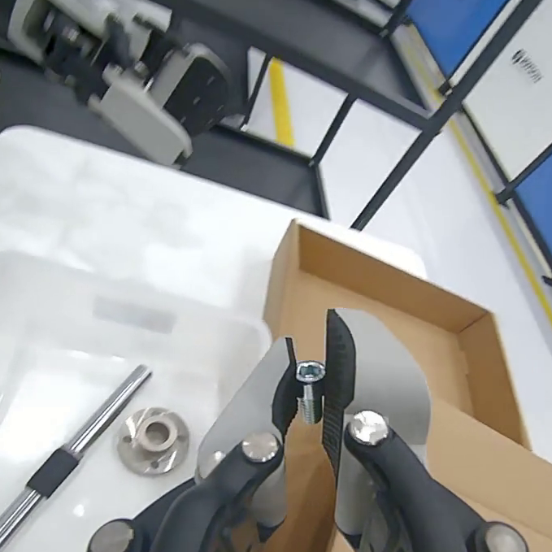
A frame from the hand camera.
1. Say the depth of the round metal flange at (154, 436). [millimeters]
307 mm.
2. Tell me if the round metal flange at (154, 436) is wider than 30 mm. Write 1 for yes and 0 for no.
1
